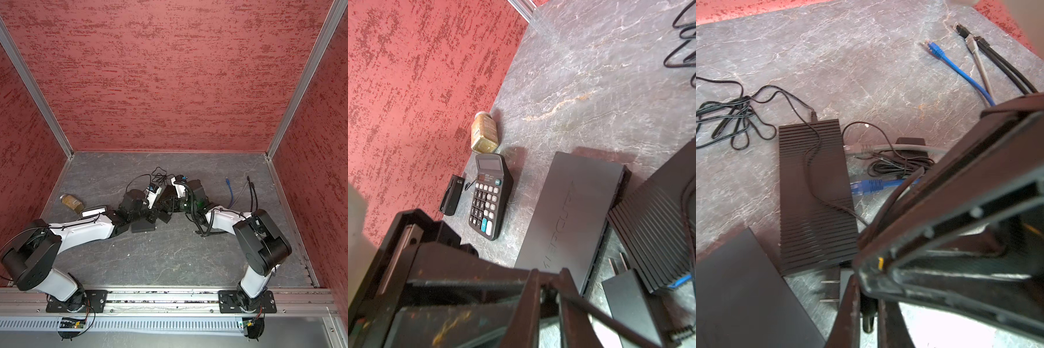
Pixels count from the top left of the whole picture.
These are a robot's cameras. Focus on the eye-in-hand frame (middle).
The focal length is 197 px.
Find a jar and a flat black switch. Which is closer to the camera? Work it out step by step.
Jar: at (484, 133), depth ≈ 44.4 cm
Flat black switch: at (569, 211), depth ≈ 22.1 cm
Compare the depths: 22.1 < 44.4
Closer to the camera: flat black switch
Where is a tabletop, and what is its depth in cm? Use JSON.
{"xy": [587, 75], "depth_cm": 31.0}
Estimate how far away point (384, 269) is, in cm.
10.6
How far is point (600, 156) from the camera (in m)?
0.243
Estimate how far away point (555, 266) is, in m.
0.212
